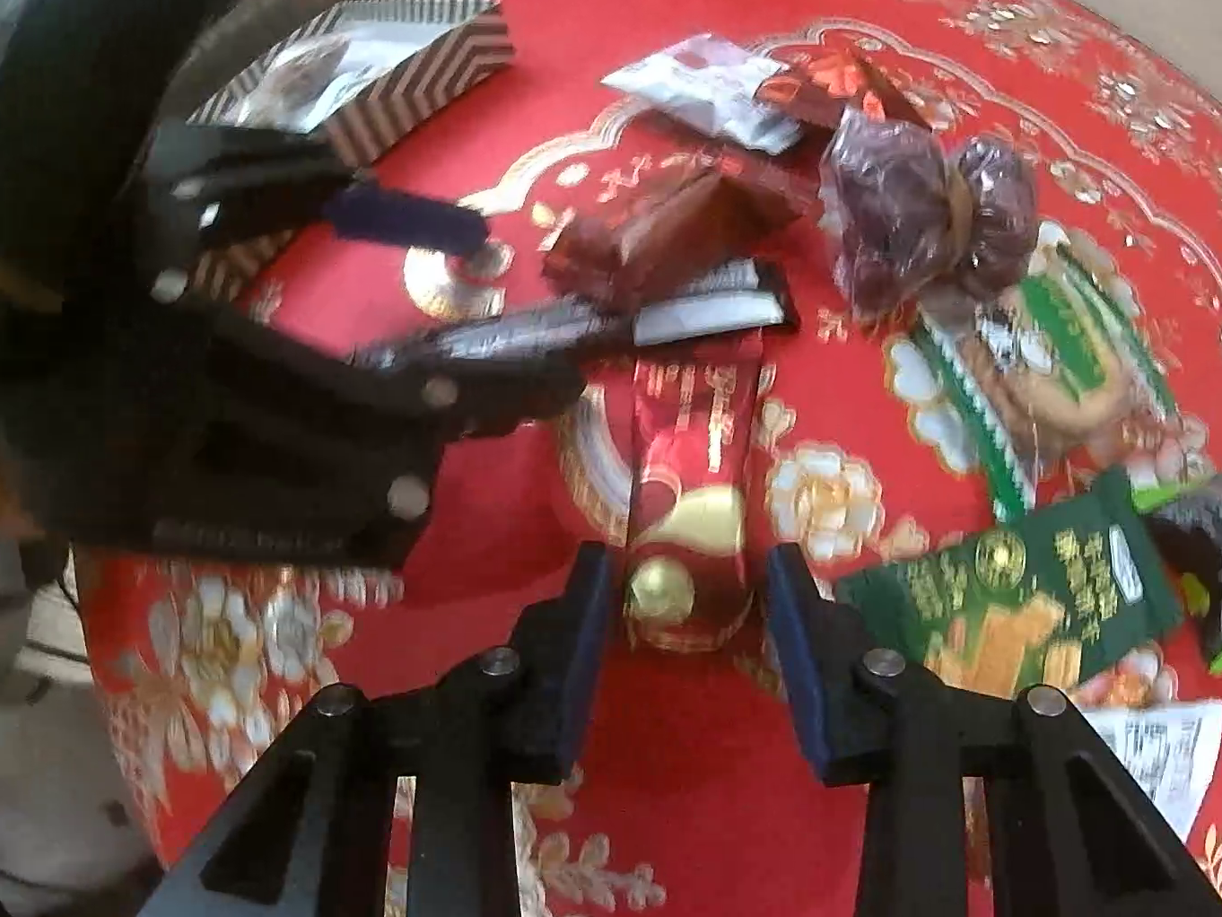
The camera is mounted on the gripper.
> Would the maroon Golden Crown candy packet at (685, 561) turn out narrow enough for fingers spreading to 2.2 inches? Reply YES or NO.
YES
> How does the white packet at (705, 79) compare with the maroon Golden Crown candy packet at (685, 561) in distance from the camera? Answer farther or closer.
farther
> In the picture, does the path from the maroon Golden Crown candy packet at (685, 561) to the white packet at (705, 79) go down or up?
up
